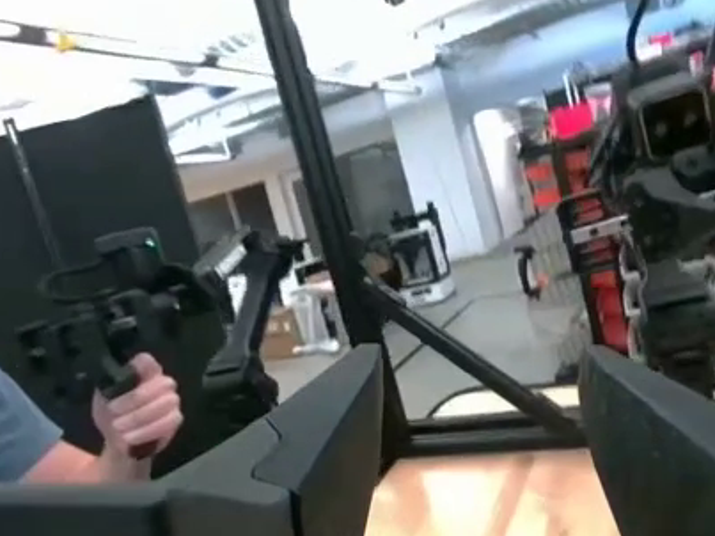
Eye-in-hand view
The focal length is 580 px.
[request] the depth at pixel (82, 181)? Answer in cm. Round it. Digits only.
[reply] 208
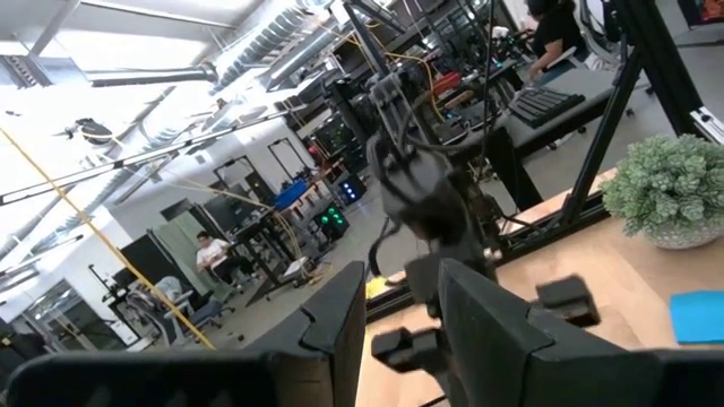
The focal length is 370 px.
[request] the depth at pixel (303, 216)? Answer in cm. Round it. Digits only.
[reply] 494
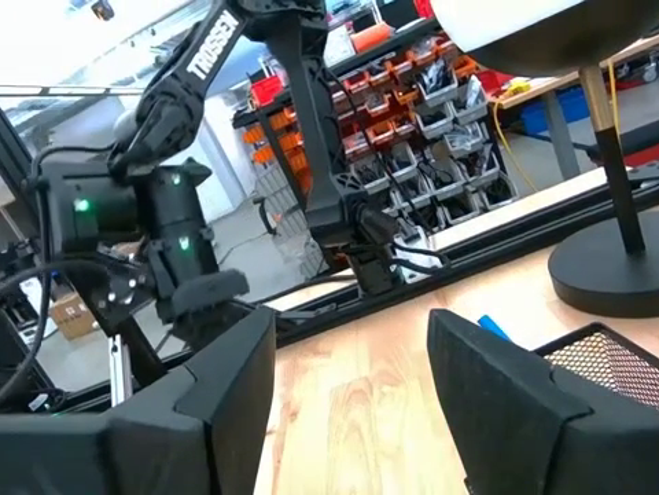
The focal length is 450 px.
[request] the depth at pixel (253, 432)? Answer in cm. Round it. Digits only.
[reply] 8
